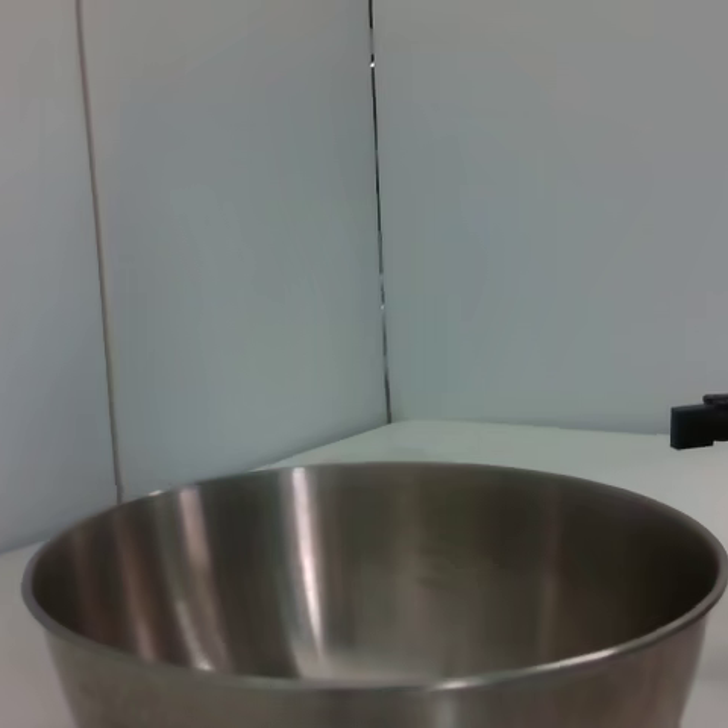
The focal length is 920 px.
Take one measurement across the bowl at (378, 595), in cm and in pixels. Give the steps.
Real size ≈ 20.1 cm
Opposite edges: (25, 595), (721, 595)
Size in pixels = 721 − 25 = 696 px
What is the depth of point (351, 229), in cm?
91.0
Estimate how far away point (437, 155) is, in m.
0.91
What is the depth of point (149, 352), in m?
0.71
